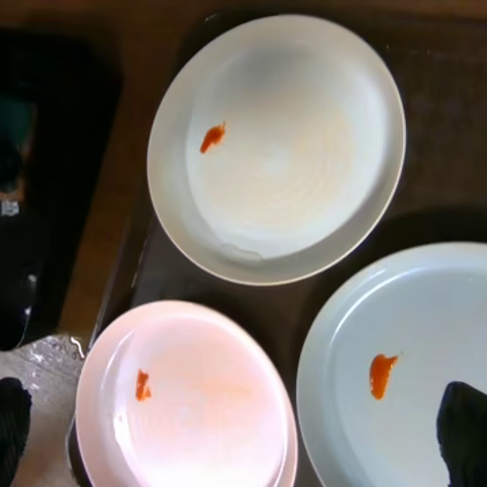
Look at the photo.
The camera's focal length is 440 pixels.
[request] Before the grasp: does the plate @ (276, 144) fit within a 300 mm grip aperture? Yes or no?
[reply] yes
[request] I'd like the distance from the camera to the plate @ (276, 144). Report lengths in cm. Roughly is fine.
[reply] roughly 33 cm
